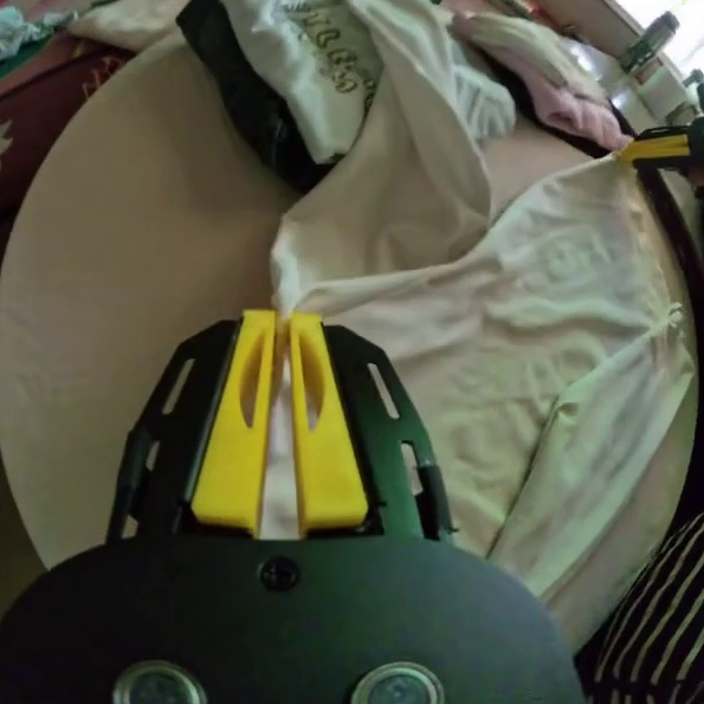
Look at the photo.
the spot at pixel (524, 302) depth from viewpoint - 306 millimetres
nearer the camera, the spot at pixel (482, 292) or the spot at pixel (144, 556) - The spot at pixel (144, 556)
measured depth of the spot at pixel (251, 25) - 174 millimetres
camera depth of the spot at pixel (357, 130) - 213 millimetres
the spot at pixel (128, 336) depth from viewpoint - 195 millimetres
